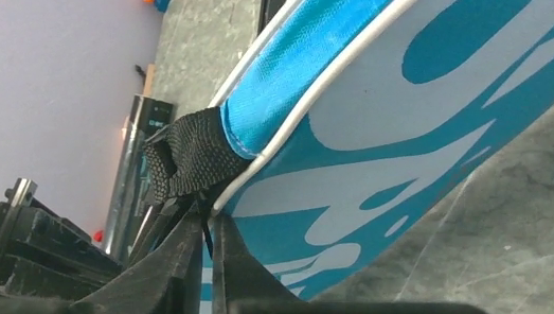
The Euclidean distance from the surface at (19,49) to the surface at (217,39) measures 38.7 centimetres.
Between the surface at (547,84) and the surface at (19,49), the object deeper in the scene is the surface at (19,49).
The depth of the surface at (477,123) minus the depth of the surface at (159,266) comes out to 9.5 centimetres.
From the viewpoint, the surface at (85,128) is farther than the surface at (217,39) by approximately 16.7 centimetres.
Measured in 3D, the distance from the surface at (456,12) to the surface at (85,128) is 86.3 centimetres.
The surface at (456,12) sits 12.1 centimetres from the camera.
Going straight from the surface at (547,84) to the surface at (477,123) covers 3.4 centimetres.
